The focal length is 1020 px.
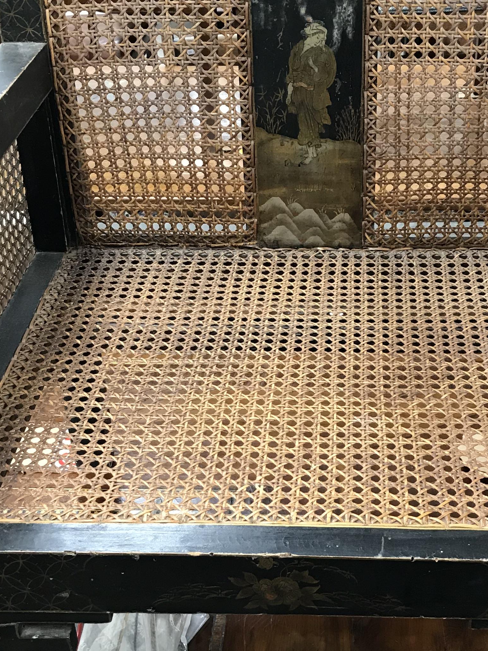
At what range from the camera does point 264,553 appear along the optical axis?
909mm

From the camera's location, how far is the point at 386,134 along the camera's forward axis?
4.19 feet

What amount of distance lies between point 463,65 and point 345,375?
1.40ft

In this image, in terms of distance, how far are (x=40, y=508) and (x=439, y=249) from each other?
0.64 m

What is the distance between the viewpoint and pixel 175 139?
1306mm

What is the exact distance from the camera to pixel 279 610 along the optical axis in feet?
3.10

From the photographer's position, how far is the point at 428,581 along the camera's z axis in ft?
2.97

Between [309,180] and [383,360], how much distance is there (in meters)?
0.29

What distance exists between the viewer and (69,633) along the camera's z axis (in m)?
1.01

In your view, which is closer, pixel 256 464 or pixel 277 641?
pixel 256 464

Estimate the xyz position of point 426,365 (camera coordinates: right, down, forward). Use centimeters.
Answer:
(20, 4, 112)

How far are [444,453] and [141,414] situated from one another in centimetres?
32

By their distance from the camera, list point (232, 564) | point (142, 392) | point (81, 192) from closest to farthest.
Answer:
point (232, 564) < point (142, 392) < point (81, 192)

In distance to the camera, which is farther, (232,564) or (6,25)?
(6,25)

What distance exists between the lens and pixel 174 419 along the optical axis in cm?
107

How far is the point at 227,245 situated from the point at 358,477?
472 mm

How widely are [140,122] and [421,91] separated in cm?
36

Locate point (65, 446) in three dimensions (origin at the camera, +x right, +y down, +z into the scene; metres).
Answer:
(-0.18, 0.12, 1.05)

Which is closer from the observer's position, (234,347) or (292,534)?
(292,534)

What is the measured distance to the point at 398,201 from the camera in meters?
1.31

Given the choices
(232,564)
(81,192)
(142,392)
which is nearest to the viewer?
(232,564)

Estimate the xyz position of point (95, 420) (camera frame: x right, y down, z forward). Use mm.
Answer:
(-155, 99, 1075)

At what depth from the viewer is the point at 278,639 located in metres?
1.38
